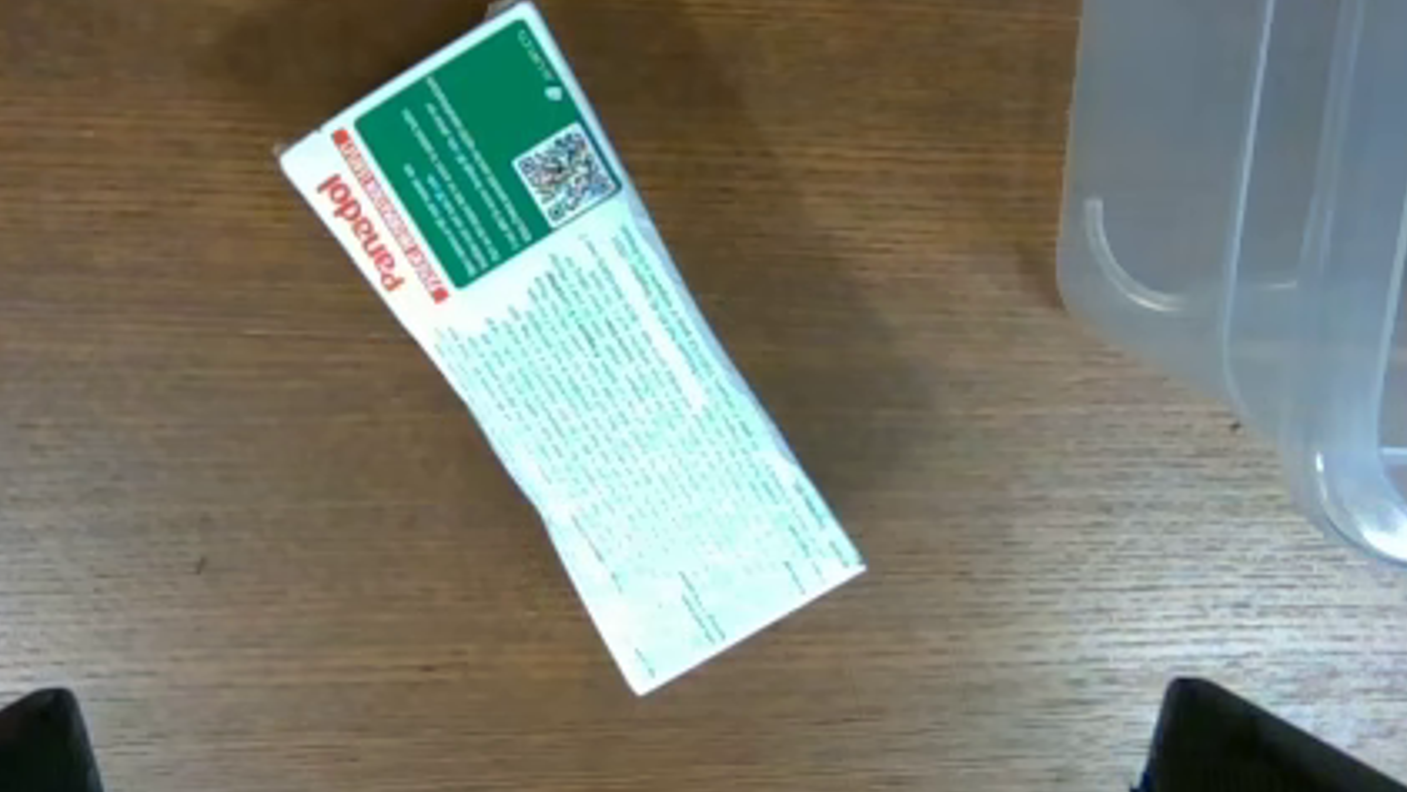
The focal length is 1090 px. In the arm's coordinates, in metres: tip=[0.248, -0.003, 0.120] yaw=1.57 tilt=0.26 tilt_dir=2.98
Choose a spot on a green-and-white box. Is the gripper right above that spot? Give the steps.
Green-and-white box: at (566, 339)
Spot straight below the gripper: (603, 436)
Offset right in the picture ≈ -0.006 m
Offset up in the picture ≈ 0.017 m
Picture right, in the arm's axes = (cos(yaw), sin(yaw)) = (cos(1.57), sin(1.57)) = (0.001, 1.000)
Picture up, in the arm's axes = (-sin(yaw), cos(yaw)) = (-1.000, 0.001)
Move = offset right × picture right + offset up × picture up = -0.006 × (0.001, 1.000) + 0.017 × (-1.000, 0.001) = (-0.017, -0.006) m
Target = tip + move = (0.248, -0.003) + (-0.017, -0.006) = (0.231, -0.009) m
Distance to move = √((-0.017)² + (-0.006)²) = 0.018 m
Lined up (within 0.02 m)? 0.018 < 0.02, so yes
